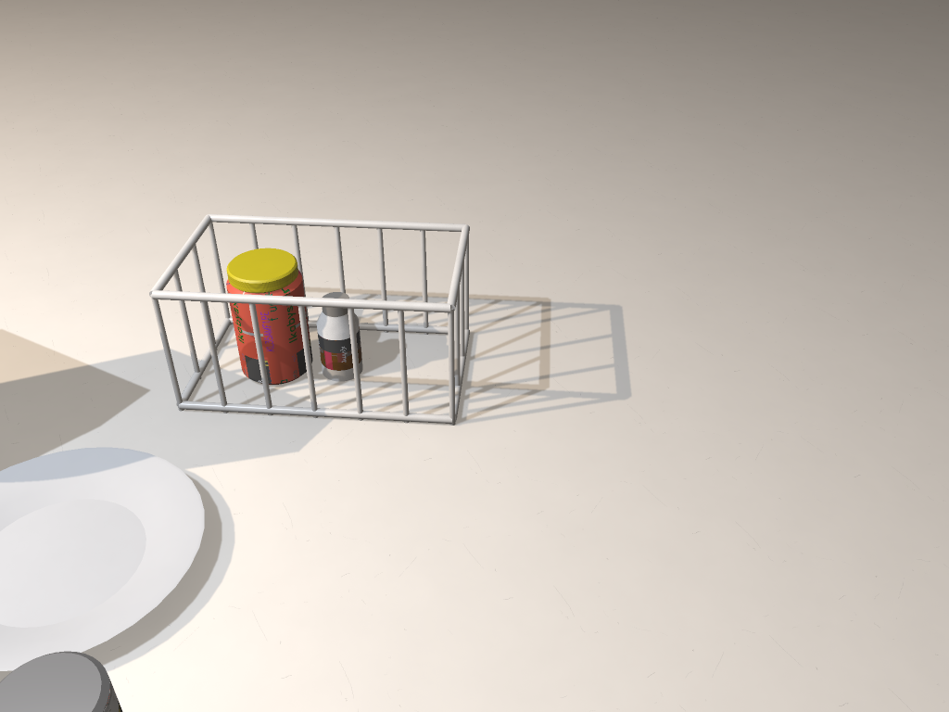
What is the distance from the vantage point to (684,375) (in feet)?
3.232

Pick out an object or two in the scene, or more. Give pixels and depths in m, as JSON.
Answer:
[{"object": "bottle", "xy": [337, 341], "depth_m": 0.942}]

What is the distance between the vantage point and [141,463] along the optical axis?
837 millimetres

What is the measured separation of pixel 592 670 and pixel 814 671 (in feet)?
0.557

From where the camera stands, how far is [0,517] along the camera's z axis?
2.604ft

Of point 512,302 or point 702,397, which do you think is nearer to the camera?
point 702,397

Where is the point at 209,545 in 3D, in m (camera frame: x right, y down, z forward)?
(-0.234, 0.167, 0.777)

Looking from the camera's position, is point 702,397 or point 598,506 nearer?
point 598,506

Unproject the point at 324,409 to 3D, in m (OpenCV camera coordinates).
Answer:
(-0.156, 0.056, 0.917)

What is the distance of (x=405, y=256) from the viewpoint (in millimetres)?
1205

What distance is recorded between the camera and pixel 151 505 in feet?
2.640

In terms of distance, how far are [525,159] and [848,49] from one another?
991mm

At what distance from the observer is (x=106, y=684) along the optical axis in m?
0.542

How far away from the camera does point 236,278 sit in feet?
2.936

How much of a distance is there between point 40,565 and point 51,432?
190 mm

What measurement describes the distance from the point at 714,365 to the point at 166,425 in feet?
1.974

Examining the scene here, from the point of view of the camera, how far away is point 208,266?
3.873 ft

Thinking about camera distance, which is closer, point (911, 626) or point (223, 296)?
point (911, 626)
